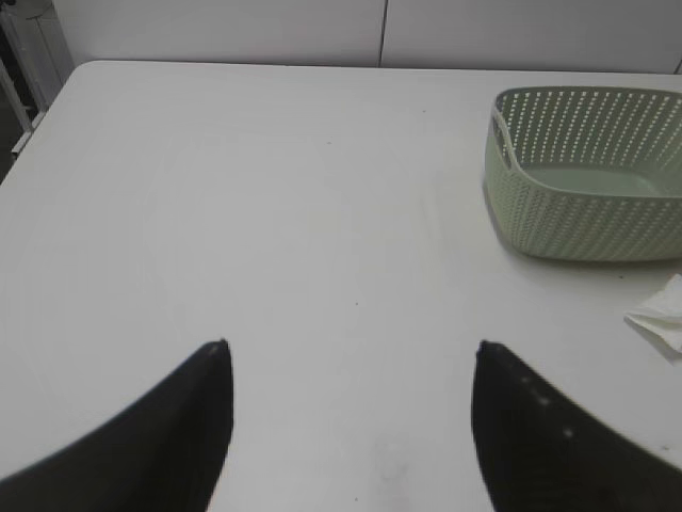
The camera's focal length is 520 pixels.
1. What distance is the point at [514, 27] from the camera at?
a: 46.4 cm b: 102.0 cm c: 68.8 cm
c
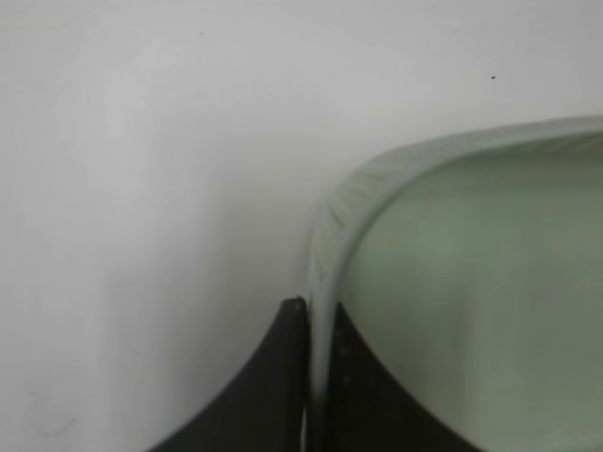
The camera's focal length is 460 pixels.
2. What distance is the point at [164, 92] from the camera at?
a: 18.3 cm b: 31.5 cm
a
